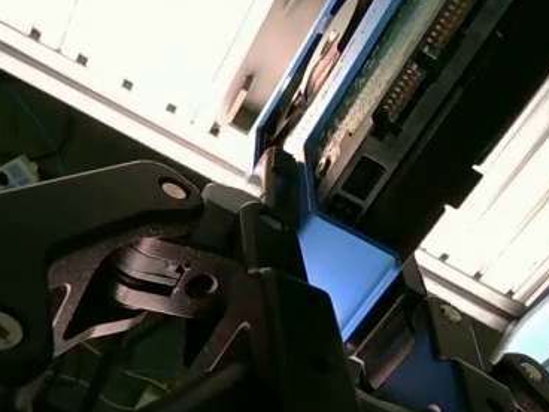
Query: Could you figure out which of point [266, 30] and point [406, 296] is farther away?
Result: Point [266, 30]
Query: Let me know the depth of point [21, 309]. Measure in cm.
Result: Approx. 7.1 centimetres
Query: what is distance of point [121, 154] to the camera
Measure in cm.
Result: Approx. 140.7 centimetres
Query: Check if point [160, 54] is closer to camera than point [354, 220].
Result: No
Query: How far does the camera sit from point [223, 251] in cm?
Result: Approx. 11.3 centimetres
